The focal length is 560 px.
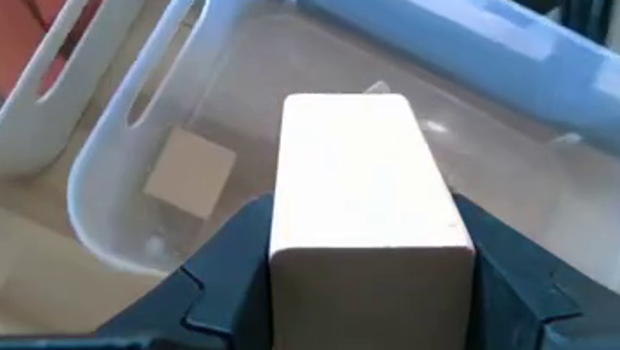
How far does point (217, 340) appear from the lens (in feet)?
0.208

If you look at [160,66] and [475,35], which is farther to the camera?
[160,66]

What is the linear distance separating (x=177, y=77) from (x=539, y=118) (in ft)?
0.576

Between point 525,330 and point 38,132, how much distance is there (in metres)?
0.190

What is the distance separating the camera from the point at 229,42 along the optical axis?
265mm

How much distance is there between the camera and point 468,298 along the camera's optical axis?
0.085 metres

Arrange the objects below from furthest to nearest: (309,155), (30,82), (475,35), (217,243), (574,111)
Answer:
1. (574,111)
2. (475,35)
3. (30,82)
4. (309,155)
5. (217,243)

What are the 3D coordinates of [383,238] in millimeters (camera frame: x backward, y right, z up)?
(-81, 10, -9)

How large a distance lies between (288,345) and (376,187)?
0.029 meters

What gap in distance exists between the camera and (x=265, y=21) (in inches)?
10.52

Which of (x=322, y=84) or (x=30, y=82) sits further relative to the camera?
(x=322, y=84)

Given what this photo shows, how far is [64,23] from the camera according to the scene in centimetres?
17.8

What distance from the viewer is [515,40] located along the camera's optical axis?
0.721 ft

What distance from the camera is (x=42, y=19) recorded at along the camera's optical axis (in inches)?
9.48

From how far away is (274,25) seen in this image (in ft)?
0.878

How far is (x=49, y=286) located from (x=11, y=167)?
0.059 meters

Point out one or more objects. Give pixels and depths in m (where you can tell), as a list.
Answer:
- pale wooden block [362, 236]: 0.082 m
- clear bin [567, 158]

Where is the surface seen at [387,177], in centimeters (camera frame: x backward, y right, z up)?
(-9.9, 1.3, 0.0)
